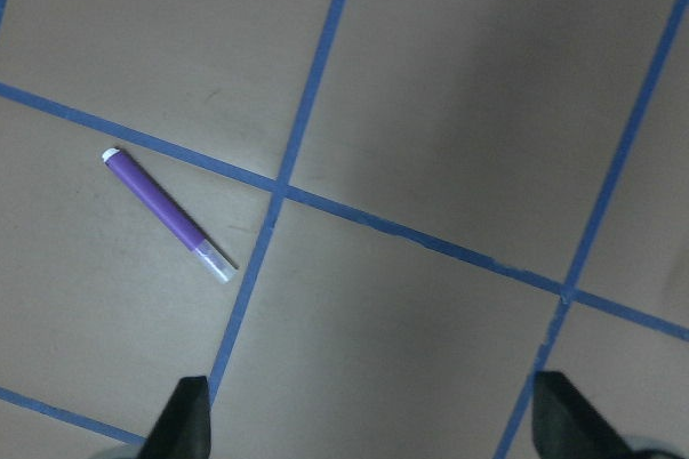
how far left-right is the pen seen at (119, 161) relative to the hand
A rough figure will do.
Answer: 17 centimetres left
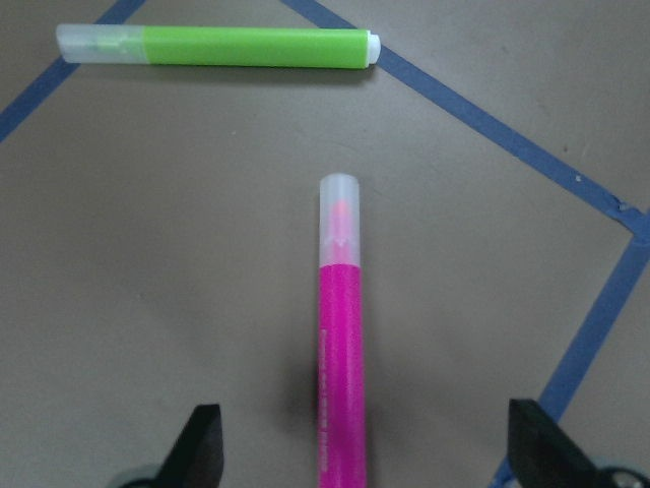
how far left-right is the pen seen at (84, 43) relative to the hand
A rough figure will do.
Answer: 11 centimetres left
